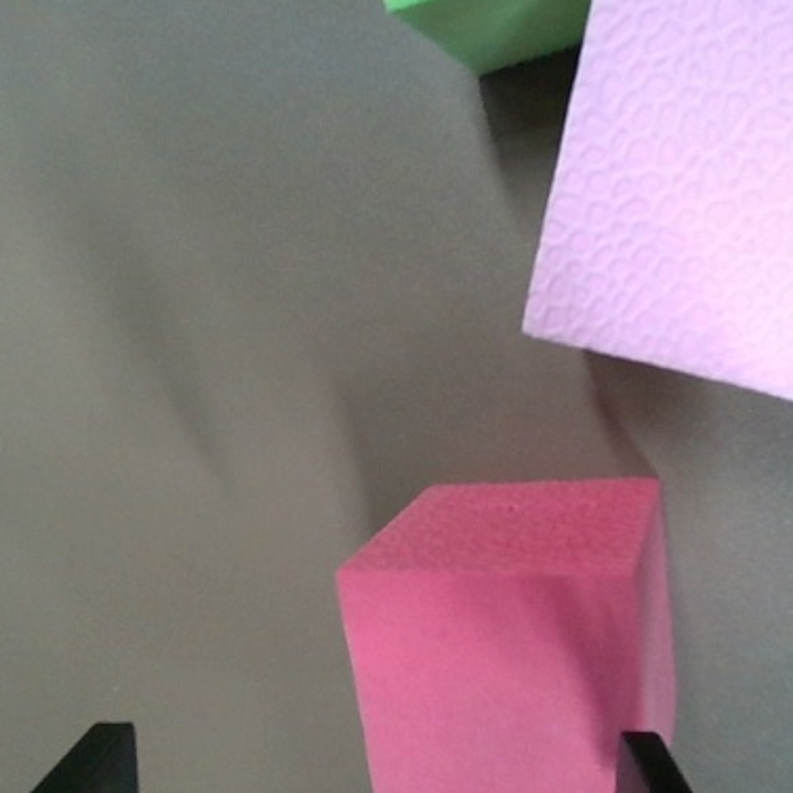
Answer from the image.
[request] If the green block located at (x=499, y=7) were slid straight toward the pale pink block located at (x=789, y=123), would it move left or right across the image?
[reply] right
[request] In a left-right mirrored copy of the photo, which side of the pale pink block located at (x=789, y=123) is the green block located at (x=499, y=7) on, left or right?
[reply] right
